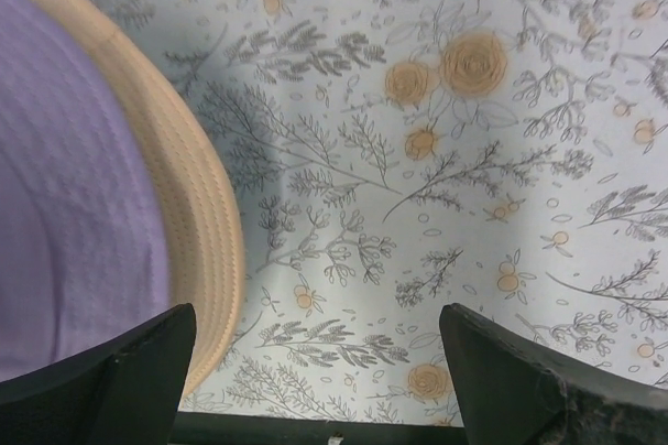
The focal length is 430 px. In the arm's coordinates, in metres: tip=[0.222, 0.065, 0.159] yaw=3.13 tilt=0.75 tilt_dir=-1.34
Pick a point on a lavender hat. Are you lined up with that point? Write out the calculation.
Lavender hat: pixel (67, 263)
Where the gripper would land, going straight down: (369, 250)
Offset right in the picture ~ -0.093 m
Offset up in the picture ~ 0.015 m (as if seen from straight overhead; perspective puts the point's pixel below the landing spot)
Picture right, in the arm's axes = (cos(yaw), sin(yaw)) = (cos(3.13), sin(3.13)) = (-1.000, 0.012)
Picture up, in the arm's axes = (-sin(yaw), cos(yaw)) = (-0.012, -1.000)
Move = offset right * picture right + offset up * picture up = -0.093 * (-1.000, 0.012) + 0.015 * (-0.012, -1.000) = (0.093, -0.016) m
New position = tip + move = (0.222, 0.065) + (0.093, -0.016) = (0.315, 0.049) m
Length of the move = sqrt(0.093**2 + (-0.016)**2) = 0.094 m
Lined up (within 0.02 m)? 0.094 >= 0.02, so no
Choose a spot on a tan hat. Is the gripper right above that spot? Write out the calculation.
Tan hat: pixel (192, 185)
Where the gripper would land, going straight down: (369, 250)
Offset right in the picture ~ -0.075 m
Offset up in the picture ~ 0.044 m
Picture right, in the arm's axes = (cos(yaw), sin(yaw)) = (cos(3.13), sin(3.13)) = (-1.000, 0.012)
Picture up, in the arm's axes = (-sin(yaw), cos(yaw)) = (-0.012, -1.000)
Move = offset right * picture right + offset up * picture up = -0.075 * (-1.000, 0.012) + 0.044 * (-0.012, -1.000) = (0.074, -0.045) m
New position = tip + move = (0.222, 0.065) + (0.074, -0.045) = (0.296, 0.020) m
Length of the move = sqrt(0.074**2 + (-0.045)**2) = 0.087 m
Lined up (within 0.02 m)? 0.087 >= 0.02, so no
